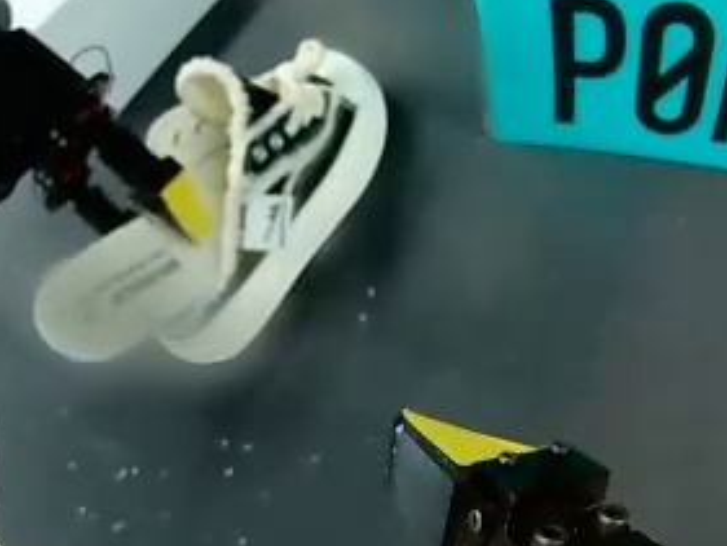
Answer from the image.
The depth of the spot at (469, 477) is 3.4 in.
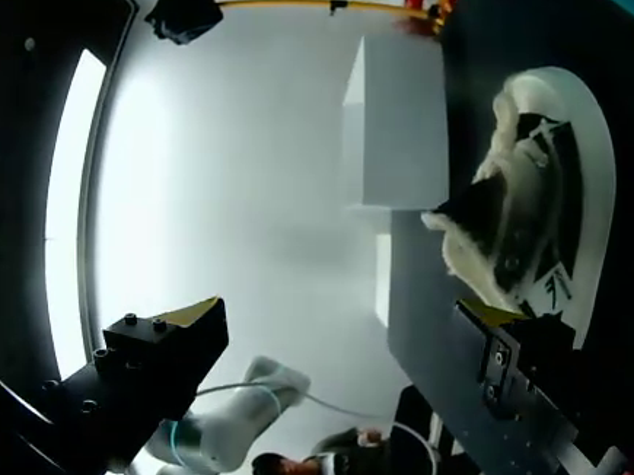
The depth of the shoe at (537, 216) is 6.3 in.
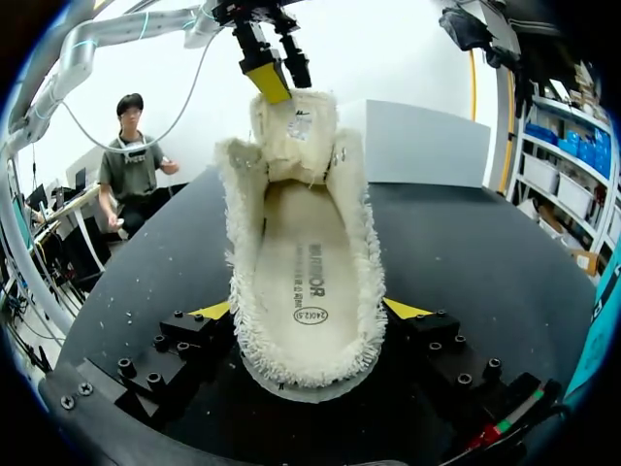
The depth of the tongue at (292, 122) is 6.4 in.
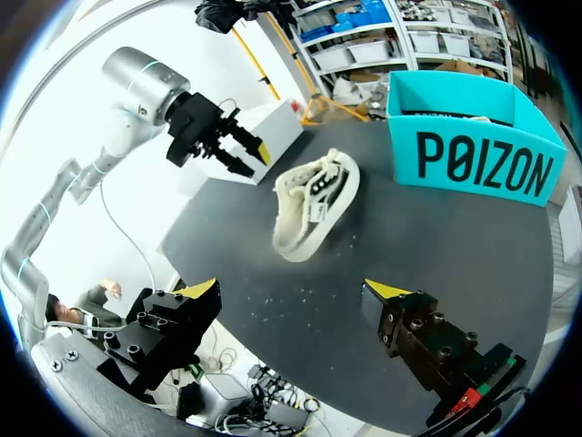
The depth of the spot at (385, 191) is 14.0 in.
